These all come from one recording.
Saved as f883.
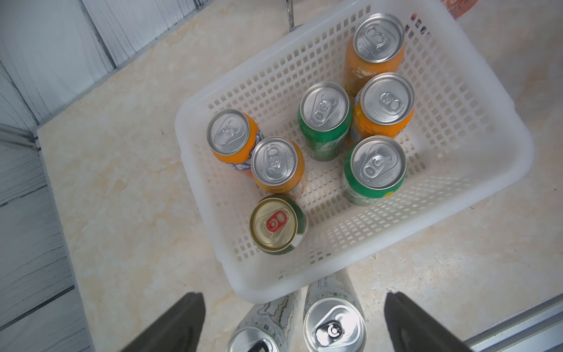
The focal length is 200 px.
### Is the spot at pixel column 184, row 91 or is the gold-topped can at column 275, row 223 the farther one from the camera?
the spot at pixel column 184, row 91

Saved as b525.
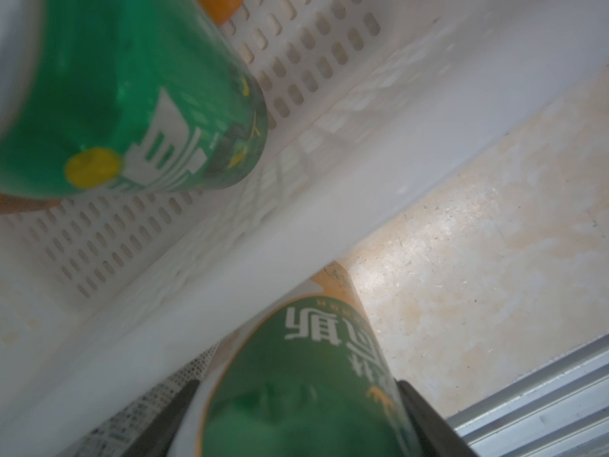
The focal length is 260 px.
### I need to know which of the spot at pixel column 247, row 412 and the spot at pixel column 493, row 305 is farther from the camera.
the spot at pixel column 493, row 305

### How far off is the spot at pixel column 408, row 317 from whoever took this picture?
approximately 171 mm

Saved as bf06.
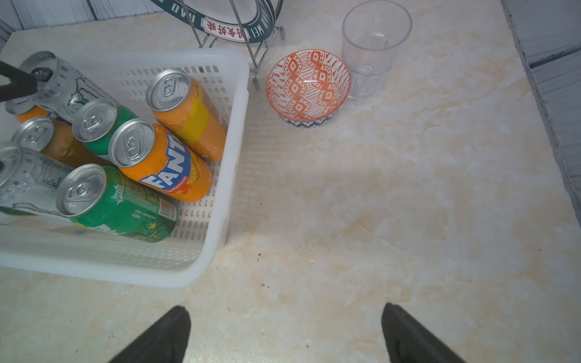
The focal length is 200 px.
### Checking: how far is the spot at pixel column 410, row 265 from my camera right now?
approximately 248 mm

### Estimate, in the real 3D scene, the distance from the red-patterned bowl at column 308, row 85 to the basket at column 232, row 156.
approximately 197 mm

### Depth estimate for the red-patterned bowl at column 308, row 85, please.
approximately 327 mm

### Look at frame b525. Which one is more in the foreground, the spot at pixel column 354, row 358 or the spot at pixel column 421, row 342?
the spot at pixel column 354, row 358

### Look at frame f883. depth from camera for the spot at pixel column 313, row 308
approximately 174 mm

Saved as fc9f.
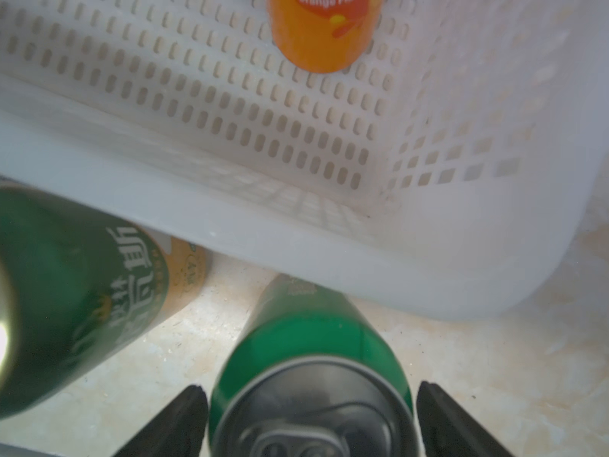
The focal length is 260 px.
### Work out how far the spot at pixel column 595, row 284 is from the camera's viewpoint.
approximately 178 mm

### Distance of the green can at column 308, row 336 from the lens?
approximately 72 mm

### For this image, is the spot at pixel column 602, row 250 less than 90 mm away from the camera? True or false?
false

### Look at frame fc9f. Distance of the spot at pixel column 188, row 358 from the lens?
approximately 174 mm

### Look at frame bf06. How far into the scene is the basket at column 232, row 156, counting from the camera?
approximately 205 mm

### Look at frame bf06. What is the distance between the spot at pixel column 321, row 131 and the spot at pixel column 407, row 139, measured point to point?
approximately 124 mm

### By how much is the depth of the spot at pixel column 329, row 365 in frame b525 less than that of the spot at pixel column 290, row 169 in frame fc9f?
105 mm

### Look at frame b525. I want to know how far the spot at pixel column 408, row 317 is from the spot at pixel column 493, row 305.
approximately 51 mm

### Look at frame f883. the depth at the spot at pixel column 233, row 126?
approximately 233 mm

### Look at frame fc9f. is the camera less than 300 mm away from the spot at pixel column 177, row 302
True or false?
true

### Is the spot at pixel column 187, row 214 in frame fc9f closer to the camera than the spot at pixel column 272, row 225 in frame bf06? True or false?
true

